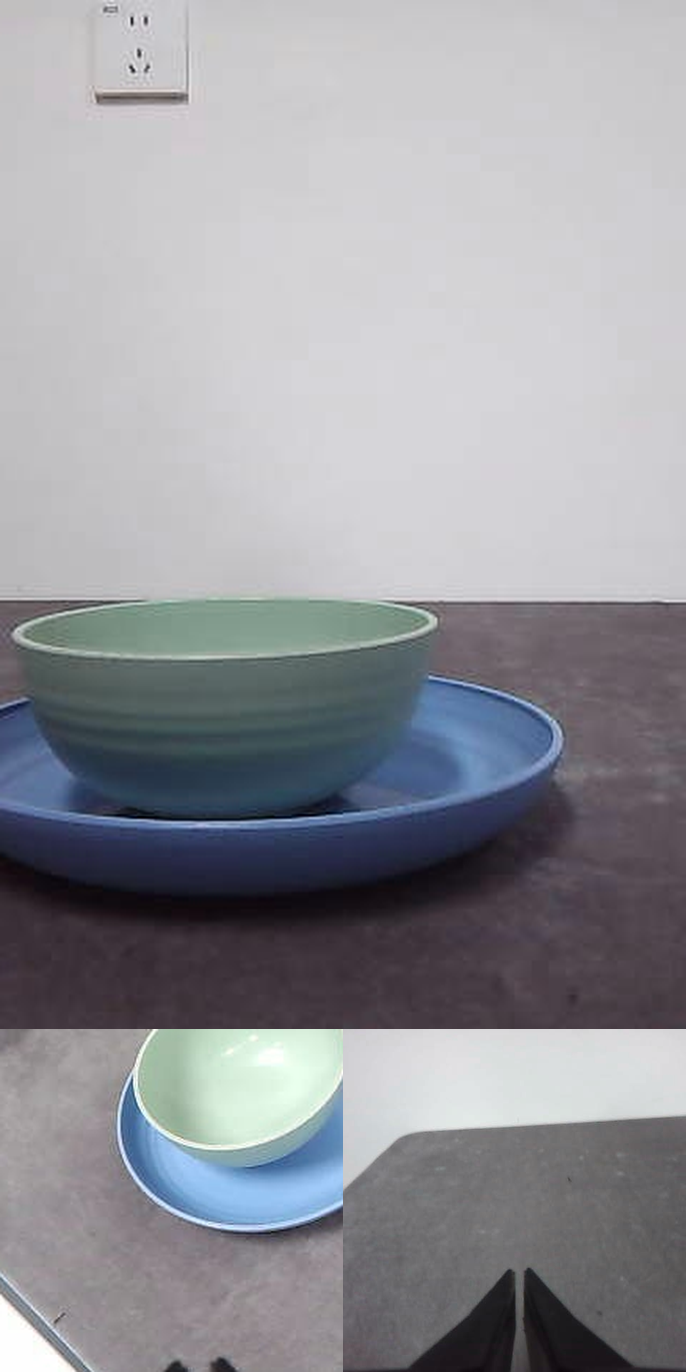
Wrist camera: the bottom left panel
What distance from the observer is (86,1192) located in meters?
0.491

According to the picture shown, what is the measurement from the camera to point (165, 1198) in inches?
17.52

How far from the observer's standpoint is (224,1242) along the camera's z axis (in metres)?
0.441

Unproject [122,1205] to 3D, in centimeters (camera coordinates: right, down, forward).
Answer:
(-3.3, 0.3, 47.8)

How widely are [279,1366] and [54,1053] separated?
315 millimetres

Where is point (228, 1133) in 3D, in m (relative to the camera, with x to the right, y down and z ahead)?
(0.038, -0.045, 0.469)

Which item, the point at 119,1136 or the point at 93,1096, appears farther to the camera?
the point at 93,1096

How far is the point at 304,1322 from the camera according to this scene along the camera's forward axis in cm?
40.0

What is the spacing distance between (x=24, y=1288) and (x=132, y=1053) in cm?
20.0

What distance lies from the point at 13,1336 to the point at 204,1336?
0.409 ft

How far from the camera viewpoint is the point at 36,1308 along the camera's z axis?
1.493ft

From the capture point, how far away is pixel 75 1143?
0.516 metres

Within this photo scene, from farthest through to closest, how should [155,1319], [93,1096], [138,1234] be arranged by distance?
[93,1096], [138,1234], [155,1319]

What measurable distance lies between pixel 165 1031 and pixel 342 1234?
175 millimetres

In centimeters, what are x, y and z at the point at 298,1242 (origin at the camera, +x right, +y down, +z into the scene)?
(7.7, 2.6, 42.6)

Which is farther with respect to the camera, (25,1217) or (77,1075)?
(77,1075)

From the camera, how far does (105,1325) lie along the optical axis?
0.436m

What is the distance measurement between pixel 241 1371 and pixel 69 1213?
16.7cm

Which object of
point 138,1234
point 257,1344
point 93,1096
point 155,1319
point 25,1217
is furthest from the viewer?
point 93,1096

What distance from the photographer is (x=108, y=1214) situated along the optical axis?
1.565ft

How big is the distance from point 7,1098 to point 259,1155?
23.8 centimetres

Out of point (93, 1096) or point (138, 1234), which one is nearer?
point (138, 1234)

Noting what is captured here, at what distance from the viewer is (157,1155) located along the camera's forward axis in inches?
18.72
